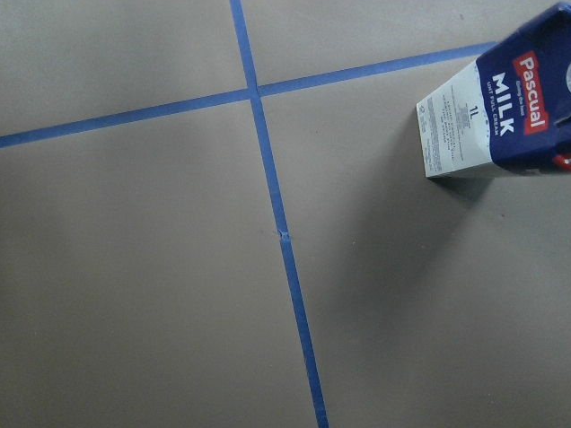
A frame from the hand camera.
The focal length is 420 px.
Checking: how far is the point at (260, 144) from my camera right now?
(A) 78 cm
(B) 38 cm
(C) 159 cm
(D) 324 cm
(B)
distance camera the point at (553, 415)
(A) 22 cm
(B) 40 cm
(C) 12 cm
(D) 6 cm
(B)
Quick sanity check: the point at (280, 104) more than 90 cm out from the camera?
(A) Yes
(B) No
(B)
